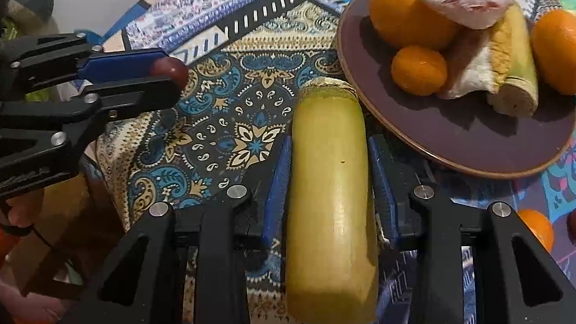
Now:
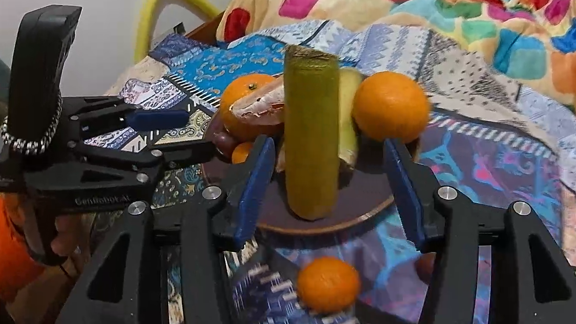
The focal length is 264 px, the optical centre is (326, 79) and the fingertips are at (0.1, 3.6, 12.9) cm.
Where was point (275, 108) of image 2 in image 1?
[489, 6]
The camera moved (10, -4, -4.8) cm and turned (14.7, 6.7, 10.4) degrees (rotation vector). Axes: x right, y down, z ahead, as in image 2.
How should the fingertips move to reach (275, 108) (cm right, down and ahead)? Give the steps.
Match in image 1: (489, 6)
Lens distortion: too large to triangulate
Depth ≈ 17.5 cm
Right of the camera = (x - centre x) × depth / focal length = (275 - 326) × 17.5 / 264 = -3.4 cm
Down from the camera = (y - centre y) × depth / focal length = (108 - 79) × 17.5 / 264 = 1.9 cm
Offset = (right, down, depth) - fingertips = (-3.4, 1.9, 17.5) - (0.1, 3.6, 12.9) = (-3.5, -1.7, 4.6) cm
Would closing now pinch that exact spot? no
